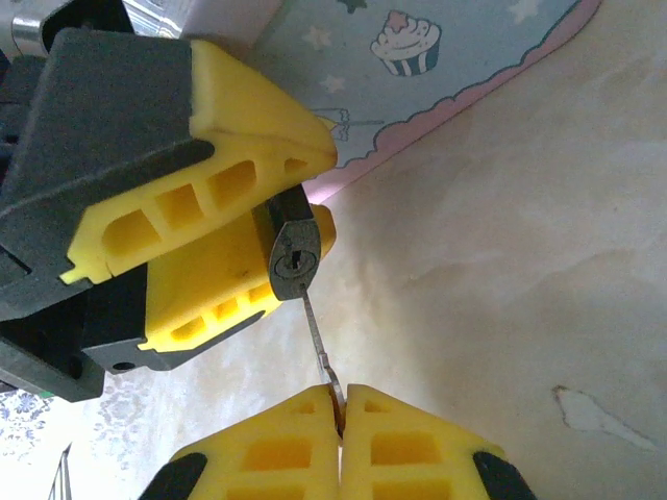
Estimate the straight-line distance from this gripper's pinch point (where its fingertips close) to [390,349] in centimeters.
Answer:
3.1

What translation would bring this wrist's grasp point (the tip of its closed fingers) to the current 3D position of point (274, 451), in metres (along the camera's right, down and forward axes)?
(-0.011, 0.000, -0.021)

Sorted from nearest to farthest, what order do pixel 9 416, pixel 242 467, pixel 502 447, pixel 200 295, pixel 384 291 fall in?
pixel 242 467 < pixel 502 447 < pixel 200 295 < pixel 384 291 < pixel 9 416

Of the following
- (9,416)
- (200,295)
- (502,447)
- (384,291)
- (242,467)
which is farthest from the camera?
(9,416)

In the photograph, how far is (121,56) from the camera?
0.083m

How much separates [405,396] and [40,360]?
0.295 feet

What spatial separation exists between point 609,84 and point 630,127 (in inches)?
0.49

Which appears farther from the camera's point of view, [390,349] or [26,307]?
[390,349]

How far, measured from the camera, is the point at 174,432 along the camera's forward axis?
0.247 meters

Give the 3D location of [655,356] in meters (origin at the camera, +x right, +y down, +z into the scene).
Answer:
(0.054, 0.017, 0.068)

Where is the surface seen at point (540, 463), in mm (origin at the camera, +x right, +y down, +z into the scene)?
(40, 40, 78)

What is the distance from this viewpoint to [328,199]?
0.563 feet

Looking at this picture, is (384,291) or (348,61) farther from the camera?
(384,291)

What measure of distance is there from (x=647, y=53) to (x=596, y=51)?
11 millimetres

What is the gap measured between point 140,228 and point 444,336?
2.97 inches

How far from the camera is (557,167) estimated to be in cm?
9.2

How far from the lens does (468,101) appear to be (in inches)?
4.62

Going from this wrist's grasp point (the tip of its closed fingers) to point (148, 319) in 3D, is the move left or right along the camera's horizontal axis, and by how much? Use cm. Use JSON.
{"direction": "left", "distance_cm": 4.7}

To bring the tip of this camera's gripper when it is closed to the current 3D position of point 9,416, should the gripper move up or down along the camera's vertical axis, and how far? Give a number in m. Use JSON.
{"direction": "down", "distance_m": 0.203}

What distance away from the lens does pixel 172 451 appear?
9.53 inches

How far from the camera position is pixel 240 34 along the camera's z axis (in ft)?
0.318

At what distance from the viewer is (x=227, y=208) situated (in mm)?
87

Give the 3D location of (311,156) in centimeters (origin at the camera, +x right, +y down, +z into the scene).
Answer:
(-0.5, -2.3, 9.5)

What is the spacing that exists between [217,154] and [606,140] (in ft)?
0.261

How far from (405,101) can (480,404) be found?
0.083 metres

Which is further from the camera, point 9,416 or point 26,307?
point 9,416

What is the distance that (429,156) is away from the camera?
0.420 ft
